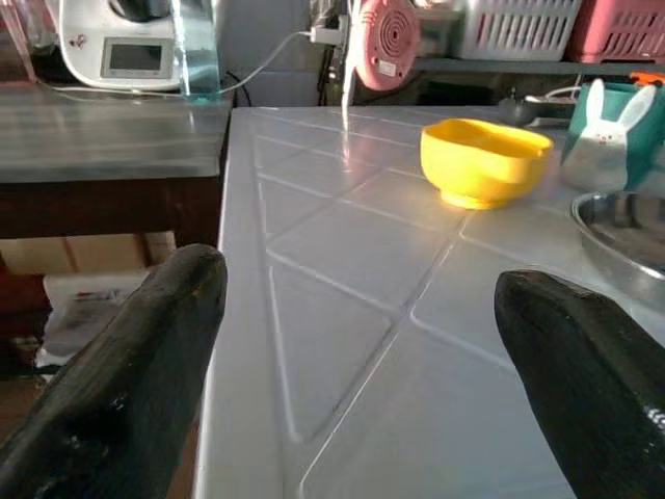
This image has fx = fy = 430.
> Is pixel x=616, y=439 or is pixel x=621, y=107 the farther one from the camera?
The more distant is pixel x=621, y=107.
> distance from camera to pixel x=606, y=478, in centimetres?
The camera is 6.3cm from pixel x=606, y=478.
> Calculate the distance from pixel x=179, y=256 to pixel x=616, y=439. I need it in centimetres.
It comes to 8.4cm.
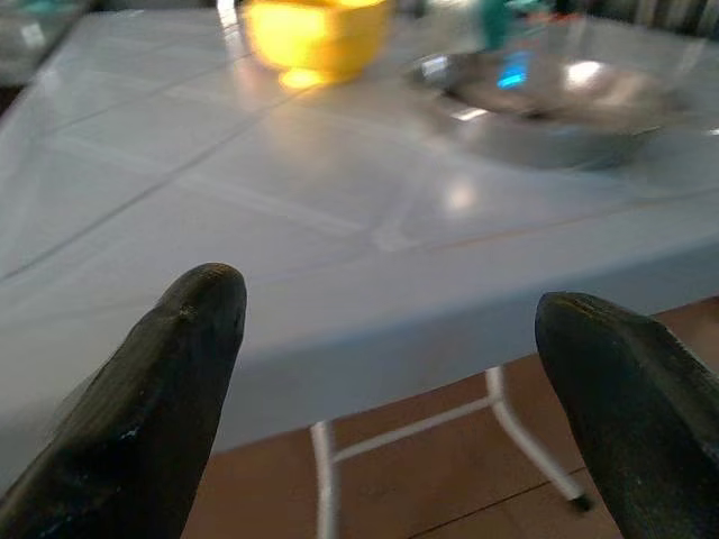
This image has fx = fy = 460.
> Is pixel x=44, y=413 or is pixel x=161, y=124 the farther one from the camera?
The more distant is pixel x=161, y=124.
> distance from camera to pixel x=262, y=40, in centimetres?
The camera is 34.4cm from pixel x=262, y=40.
> Calculate the distance from pixel x=161, y=124 to pixel x=67, y=340. I need it in centimetres.
It comes to 19.0cm.
